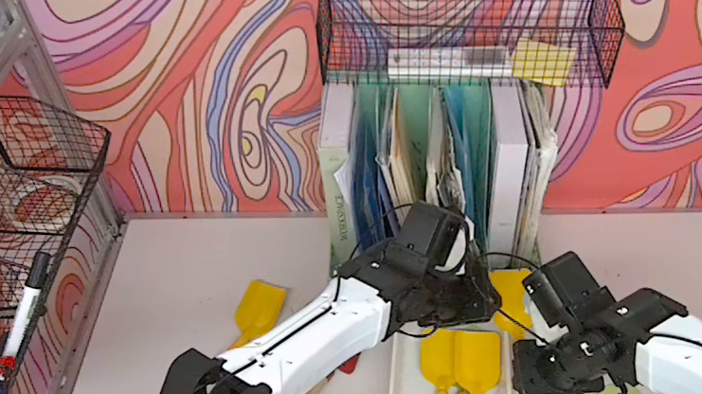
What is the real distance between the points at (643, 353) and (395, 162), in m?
0.477
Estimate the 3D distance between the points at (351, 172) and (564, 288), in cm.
38.6
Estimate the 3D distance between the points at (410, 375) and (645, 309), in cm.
46.2
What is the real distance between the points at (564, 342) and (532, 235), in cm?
37.0
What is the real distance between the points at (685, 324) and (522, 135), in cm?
43.4
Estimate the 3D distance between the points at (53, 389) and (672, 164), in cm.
107.1
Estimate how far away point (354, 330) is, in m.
0.632
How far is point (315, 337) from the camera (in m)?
0.597
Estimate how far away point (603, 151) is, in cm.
117.3
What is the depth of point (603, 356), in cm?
62.0
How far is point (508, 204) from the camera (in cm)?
102.6
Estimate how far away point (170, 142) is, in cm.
115.5
